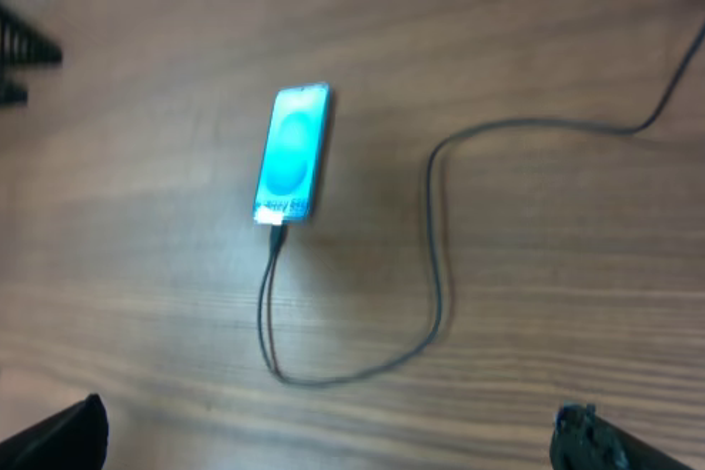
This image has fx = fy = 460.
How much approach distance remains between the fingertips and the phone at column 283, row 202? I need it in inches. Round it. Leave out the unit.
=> 15
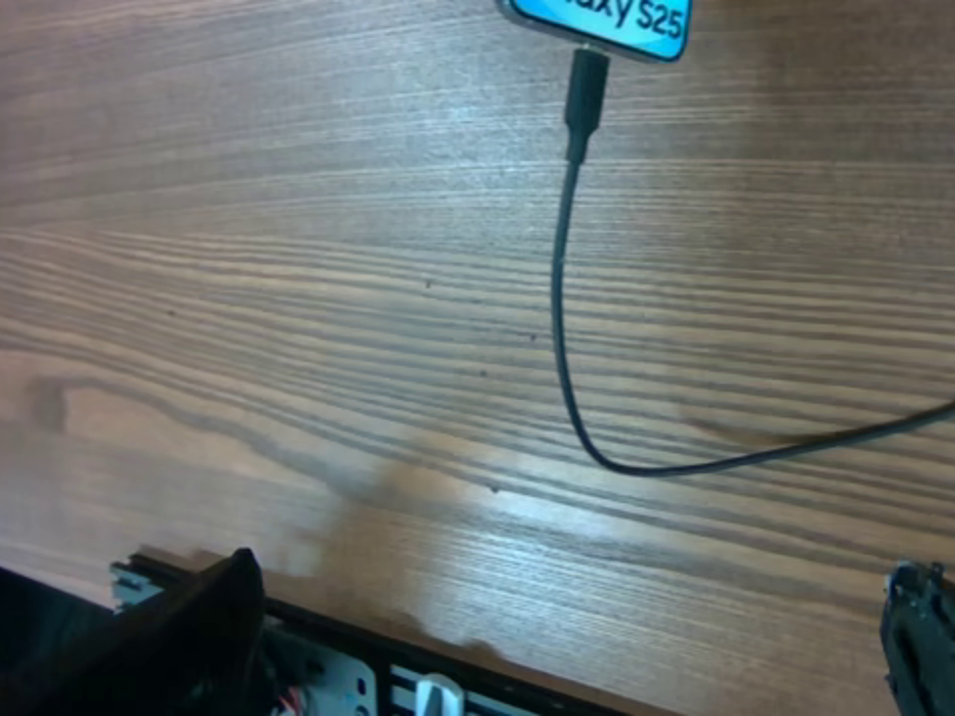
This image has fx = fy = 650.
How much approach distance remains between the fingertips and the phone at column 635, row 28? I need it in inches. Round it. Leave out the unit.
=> 6
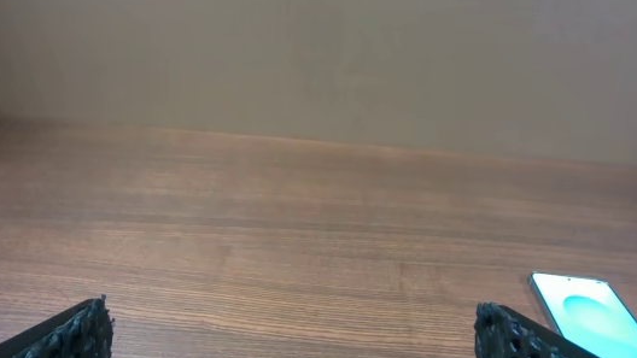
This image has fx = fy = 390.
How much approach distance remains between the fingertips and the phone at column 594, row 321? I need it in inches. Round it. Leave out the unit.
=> 7
